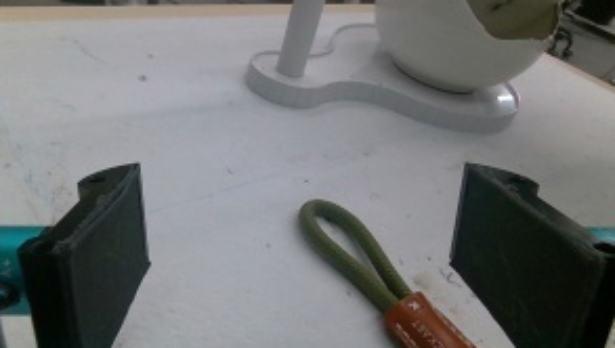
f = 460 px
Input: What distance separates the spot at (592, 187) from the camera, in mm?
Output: Roughly 343 millimeters from the viewpoint.
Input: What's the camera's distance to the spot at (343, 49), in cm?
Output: It's roughly 39.0 centimeters from the lens.
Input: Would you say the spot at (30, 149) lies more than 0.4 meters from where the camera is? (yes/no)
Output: no
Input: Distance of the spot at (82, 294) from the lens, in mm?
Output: It's 70 millimeters away.
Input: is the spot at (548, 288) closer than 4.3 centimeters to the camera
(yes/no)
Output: no
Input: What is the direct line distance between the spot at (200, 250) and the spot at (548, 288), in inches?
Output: That's roughly 5.4 inches.
